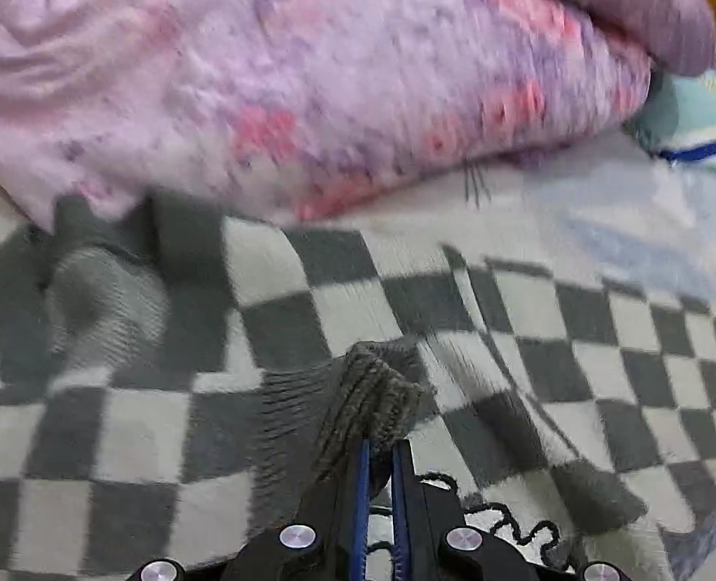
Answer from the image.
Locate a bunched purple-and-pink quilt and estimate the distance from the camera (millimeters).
(262, 51), 272 millimeters
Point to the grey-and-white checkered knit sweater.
(104, 437)
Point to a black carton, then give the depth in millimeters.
No black carton in view, so I can't say.
